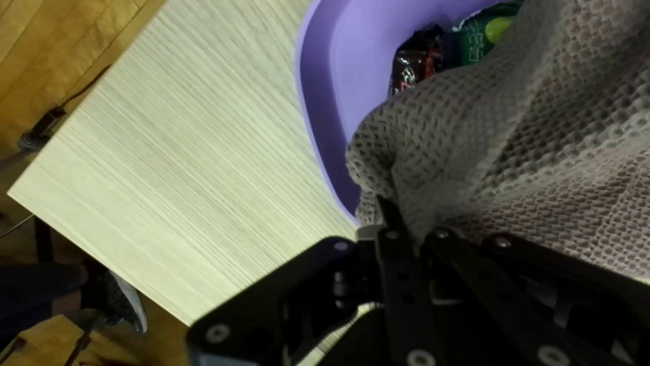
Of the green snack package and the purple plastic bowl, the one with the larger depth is the purple plastic bowl.
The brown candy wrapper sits 7.4 inches from the camera.
